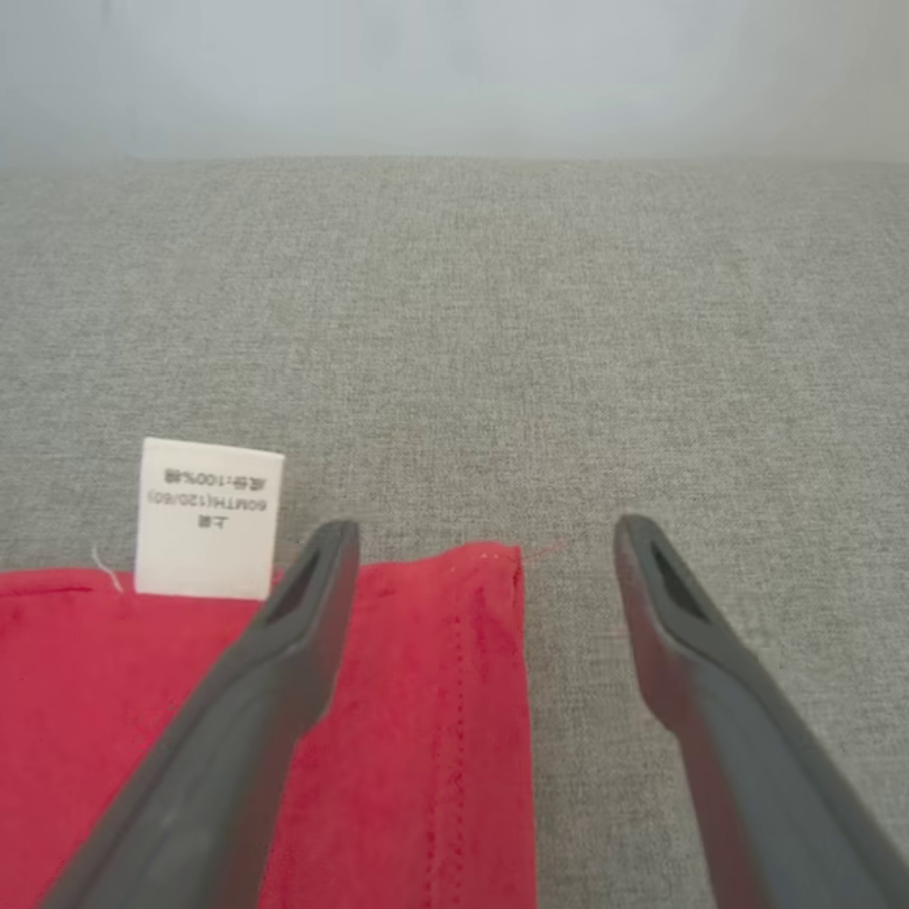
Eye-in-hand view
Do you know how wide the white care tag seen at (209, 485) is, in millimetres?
25mm
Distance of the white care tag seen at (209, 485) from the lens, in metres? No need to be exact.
0.12m
